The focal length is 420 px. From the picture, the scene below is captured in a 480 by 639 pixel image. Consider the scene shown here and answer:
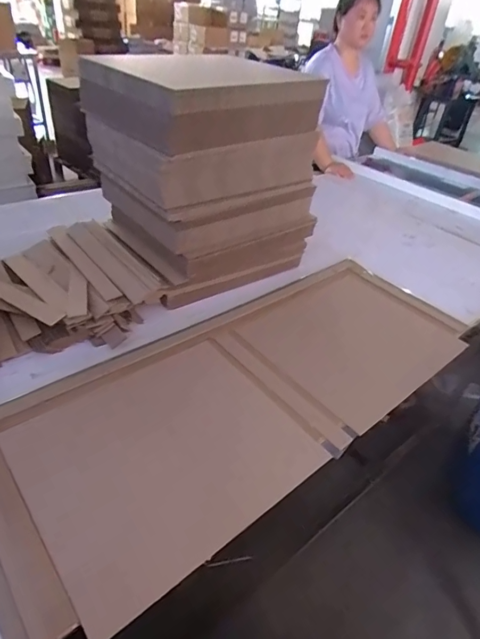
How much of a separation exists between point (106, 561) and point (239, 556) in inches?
18.15

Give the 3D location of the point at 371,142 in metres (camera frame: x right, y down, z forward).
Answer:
(0.726, -0.976, 2.293)

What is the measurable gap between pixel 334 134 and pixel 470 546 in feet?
5.698

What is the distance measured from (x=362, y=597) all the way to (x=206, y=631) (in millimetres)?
449

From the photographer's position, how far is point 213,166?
88.3cm

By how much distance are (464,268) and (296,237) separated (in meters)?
0.612

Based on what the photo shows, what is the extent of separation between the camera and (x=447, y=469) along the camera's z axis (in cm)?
132.3

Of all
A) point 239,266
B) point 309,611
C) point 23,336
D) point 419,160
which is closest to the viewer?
point 23,336

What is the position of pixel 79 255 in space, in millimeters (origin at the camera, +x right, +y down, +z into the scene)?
(-383, -151, 990)

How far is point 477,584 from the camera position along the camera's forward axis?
3.819 feet

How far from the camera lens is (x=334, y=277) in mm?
1137

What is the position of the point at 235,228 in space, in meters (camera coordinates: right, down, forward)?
(-0.010, -0.210, 0.955)

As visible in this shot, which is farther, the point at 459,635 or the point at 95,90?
the point at 459,635

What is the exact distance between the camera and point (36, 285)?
3.017 ft

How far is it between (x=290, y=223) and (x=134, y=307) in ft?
1.455

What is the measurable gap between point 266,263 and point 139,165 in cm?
38.7

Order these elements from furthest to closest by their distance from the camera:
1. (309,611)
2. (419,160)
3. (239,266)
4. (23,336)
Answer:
1. (419,160)
2. (309,611)
3. (239,266)
4. (23,336)

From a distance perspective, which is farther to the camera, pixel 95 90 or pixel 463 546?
pixel 463 546

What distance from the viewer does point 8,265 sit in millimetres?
1005

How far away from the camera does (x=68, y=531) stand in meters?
0.822

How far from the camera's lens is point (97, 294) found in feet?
2.899

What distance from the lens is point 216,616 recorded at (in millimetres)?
1091

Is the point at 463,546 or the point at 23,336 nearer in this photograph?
the point at 23,336
